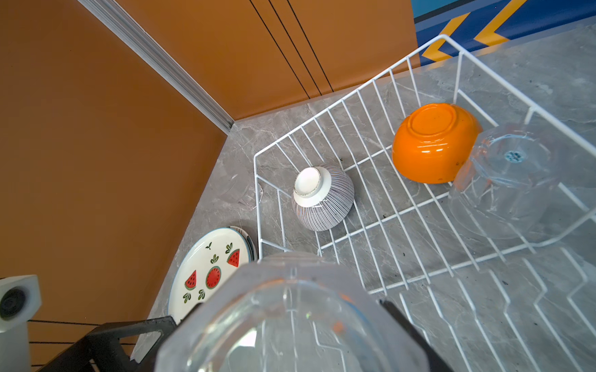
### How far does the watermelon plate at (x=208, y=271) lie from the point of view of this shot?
approximately 0.460 metres

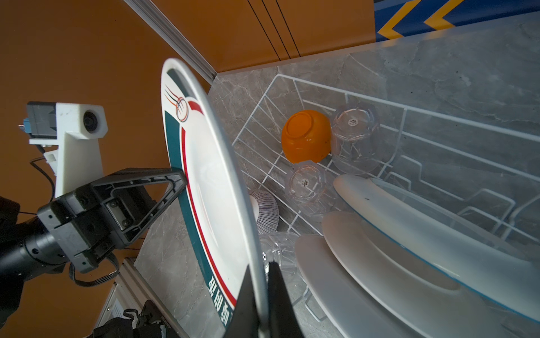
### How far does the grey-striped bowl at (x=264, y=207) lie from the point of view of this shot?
approximately 0.368 metres

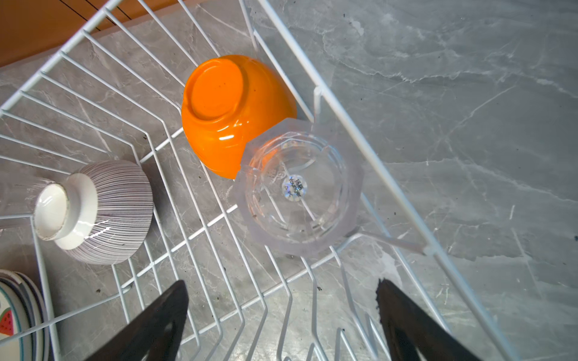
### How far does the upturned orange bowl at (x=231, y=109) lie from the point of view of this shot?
approximately 0.161 metres

